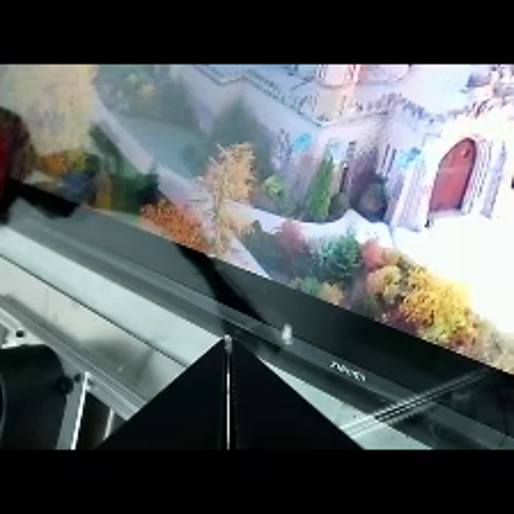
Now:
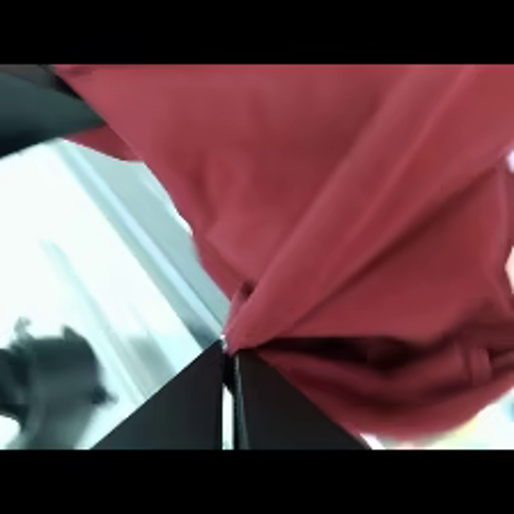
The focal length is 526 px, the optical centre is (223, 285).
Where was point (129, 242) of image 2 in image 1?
[55, 245]
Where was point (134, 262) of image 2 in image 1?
[63, 260]
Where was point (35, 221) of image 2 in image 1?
out of view
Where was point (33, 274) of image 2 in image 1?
out of view
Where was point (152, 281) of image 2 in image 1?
[81, 265]
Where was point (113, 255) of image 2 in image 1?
[45, 266]
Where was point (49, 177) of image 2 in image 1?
out of view
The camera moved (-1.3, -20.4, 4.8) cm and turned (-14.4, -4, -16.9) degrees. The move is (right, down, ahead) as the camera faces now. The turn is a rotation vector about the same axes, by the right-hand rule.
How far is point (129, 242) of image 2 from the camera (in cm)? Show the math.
Same point in image 1: (55, 245)
Lens distortion: small
With the camera's turn undone = (55, 245) rotated by (14.4, 4, 16.9) degrees = (125, 65)
Shift in y = 65 - 242 = -177 px
Pixels from centre = 65 - 285 = -220 px
Depth = (focal length * move down - pixels from centre * move ahead) / shift = (526 * (-20.4) - (-220) * 4.8) / (-177) = (-10730.4 - (-1056)) / (-177) = -9674.4 / (-177) = 54.7 cm
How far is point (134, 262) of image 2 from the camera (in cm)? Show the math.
Same point in image 1: (63, 260)
Lens distortion: small
With the camera's turn undone = (63, 260) rotated by (14.4, 4, 16.9) degrees = (129, 84)
Shift in y = 84 - 262 = -178 px
Pixels from centre = 84 - 285 = -201 px
Depth = (focal length * move down - pixels from centre * move ahead) / shift = (526 * (-20.4) - (-201) * 4.8) / (-178) = (-10730.4 - (-964.8)) / (-178) = -9765.6 / (-178) = 54.9 cm
